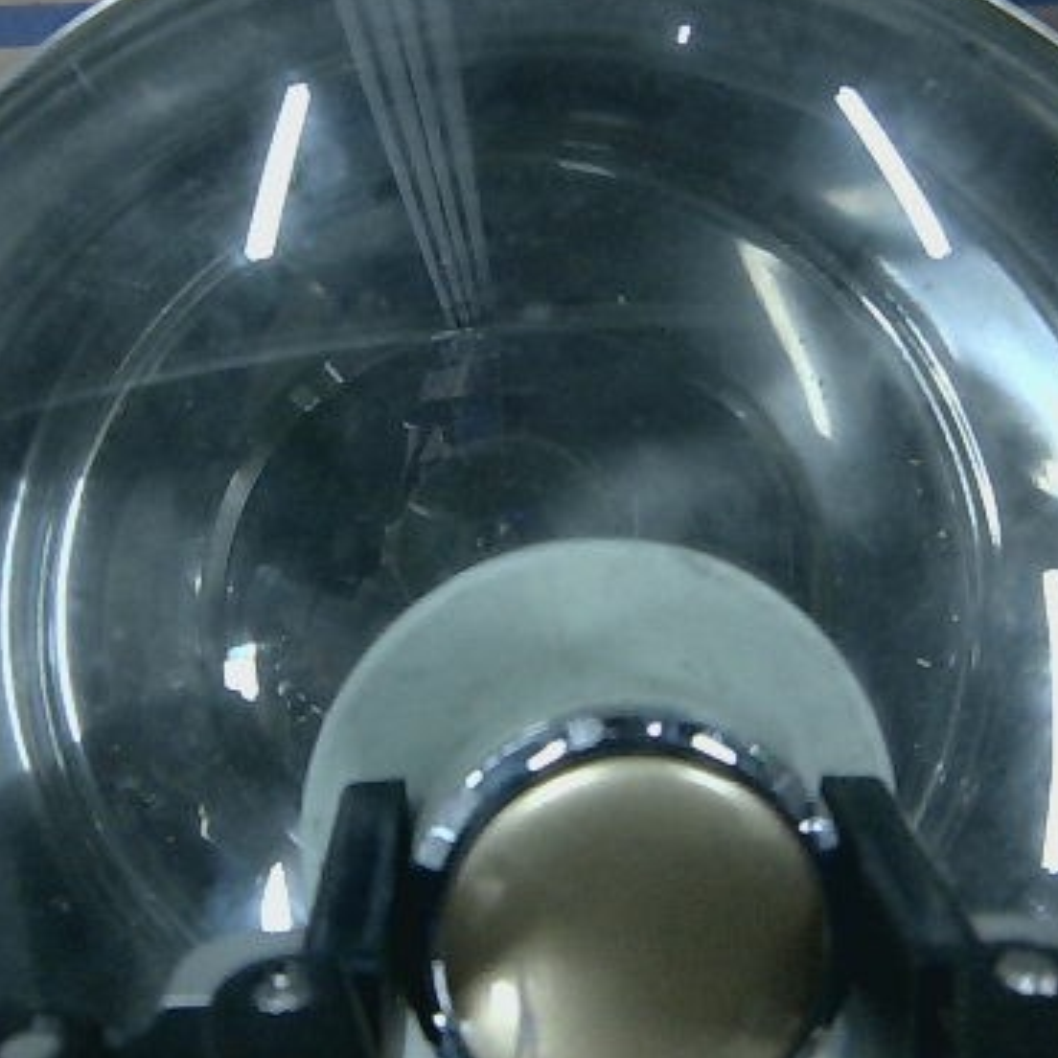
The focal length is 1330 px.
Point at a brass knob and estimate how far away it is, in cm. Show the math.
Pixel: (628, 907)
Edge pixels: (441, 909), (829, 909)
Apparent size = 829 - 441 = 388 px
Actual size ≈ 3.8 cm
Depth = focal length × actual size / apparent size = 1330 × 3.8 / 388 = 13.0 cm
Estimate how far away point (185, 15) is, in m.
0.188
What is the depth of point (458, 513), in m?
0.222
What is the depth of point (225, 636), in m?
0.221
